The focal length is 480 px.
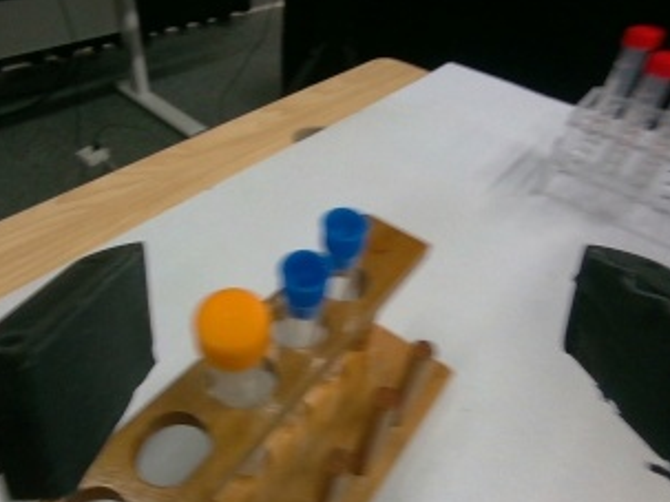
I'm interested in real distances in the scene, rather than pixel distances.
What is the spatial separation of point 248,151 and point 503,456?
13.28 inches

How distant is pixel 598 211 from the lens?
0.401m

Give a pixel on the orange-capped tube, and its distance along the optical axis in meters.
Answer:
(237,346), 0.123 meters

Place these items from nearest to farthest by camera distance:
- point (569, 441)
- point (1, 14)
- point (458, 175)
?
point (569, 441)
point (458, 175)
point (1, 14)

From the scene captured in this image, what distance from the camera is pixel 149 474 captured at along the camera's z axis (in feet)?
0.456

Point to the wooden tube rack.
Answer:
[288,427]

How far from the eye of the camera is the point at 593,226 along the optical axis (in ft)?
1.283

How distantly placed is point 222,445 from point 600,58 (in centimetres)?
107.5

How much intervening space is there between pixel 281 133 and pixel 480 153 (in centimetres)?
19.6

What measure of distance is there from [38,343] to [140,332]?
0.083 feet

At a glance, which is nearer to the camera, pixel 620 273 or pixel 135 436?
pixel 620 273

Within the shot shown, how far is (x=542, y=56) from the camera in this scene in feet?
3.413

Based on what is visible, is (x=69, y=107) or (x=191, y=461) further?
(x=69, y=107)

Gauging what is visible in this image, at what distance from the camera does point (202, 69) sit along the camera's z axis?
1970mm

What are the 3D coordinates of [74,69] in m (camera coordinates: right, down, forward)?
(-1.039, -0.722, 1.856)

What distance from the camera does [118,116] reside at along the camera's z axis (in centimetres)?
163.2

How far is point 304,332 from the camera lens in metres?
0.166

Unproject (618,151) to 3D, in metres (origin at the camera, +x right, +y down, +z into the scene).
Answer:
(0.215, -0.076, 0.373)

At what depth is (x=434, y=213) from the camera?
1.258 feet
